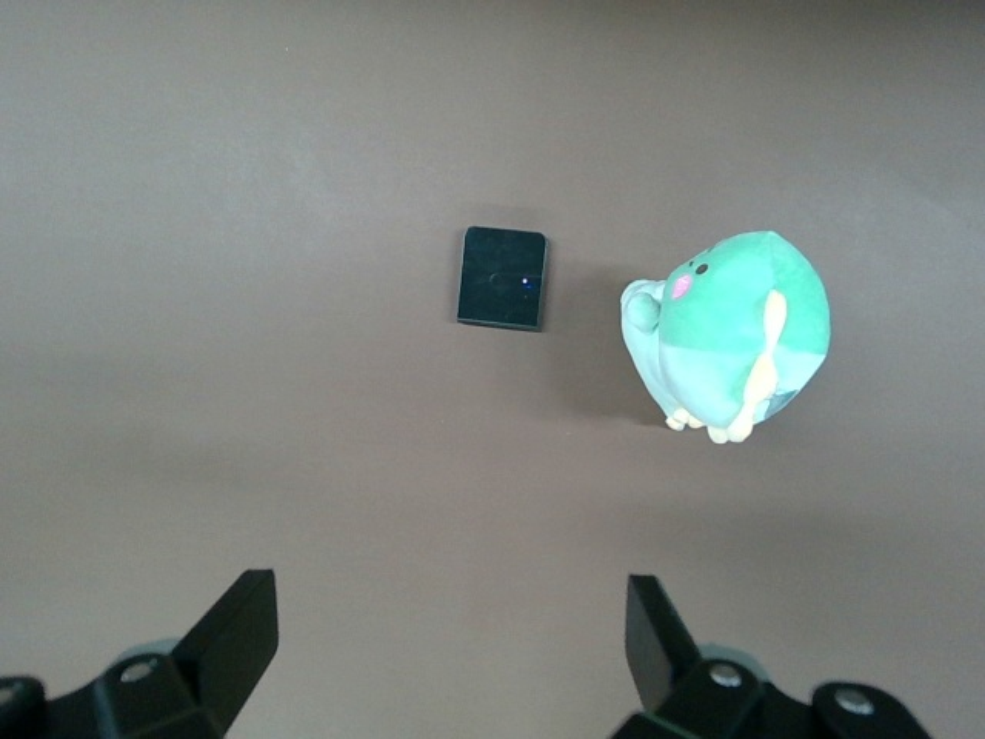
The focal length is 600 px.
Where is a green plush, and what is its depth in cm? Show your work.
Pixel: (727, 337)
Opposite edges: (697, 256), (770, 415)
Span in the image = √((770 - 697)² + (415 - 256)²) = 175 px
Real span ≈ 10.9 cm
Distance from the camera = focal length × real span / span in the image = 600 × 10.9 / 175 = 37.4 cm
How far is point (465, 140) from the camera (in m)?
0.522
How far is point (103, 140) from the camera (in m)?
0.542
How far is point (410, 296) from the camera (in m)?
0.543
